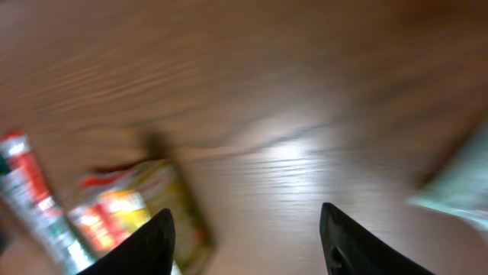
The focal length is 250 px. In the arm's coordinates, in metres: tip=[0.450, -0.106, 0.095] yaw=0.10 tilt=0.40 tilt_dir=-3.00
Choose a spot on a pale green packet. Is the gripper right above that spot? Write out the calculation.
Pale green packet: pixel (454, 195)
Going straight down, the gripper lands at: (298, 127)
Offset right in the image ~ 0.105 m
Offset up in the image ~ -0.029 m
Image right, in the arm's axes = (cos(yaw), sin(yaw)) = (cos(0.10), sin(0.10)) = (0.995, 0.100)
Image up, in the arm's axes = (-sin(yaw), cos(yaw)) = (-0.100, 0.995)
Move = offset right * image right + offset up * image up = 0.105 * (0.995, 0.100) + (-0.029) * (-0.100, 0.995) = (0.107, -0.018) m
New position = tip + move = (0.450, -0.106) + (0.107, -0.018) = (0.557, -0.124) m
Distance to move = sqrt(0.107**2 + (-0.018)**2) = 0.109 m
Lined up (within 0.02 m)? 0.109 >= 0.02, so no
